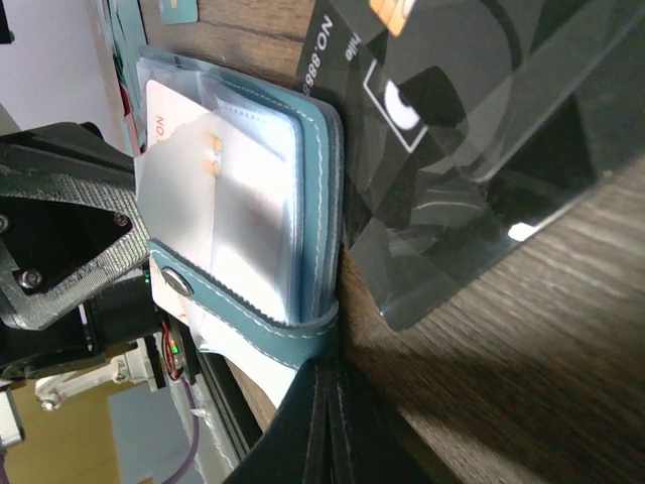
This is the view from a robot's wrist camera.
> For my depth test, please say which of the surface at (96, 468) and the surface at (392, 323) is the farther object.
The surface at (96, 468)
> From where this photo was taken, how far away is the surface at (194, 269)?
10.4 cm
> Could you figure out which of the surface at (282, 428) and the surface at (112, 158) is farther away?
The surface at (112, 158)
> Distance from the surface at (96, 468) to the surface at (334, 98)?
392.6 cm
> From where this photo was taken, how far away is the surface at (334, 98)?
7.0 cm
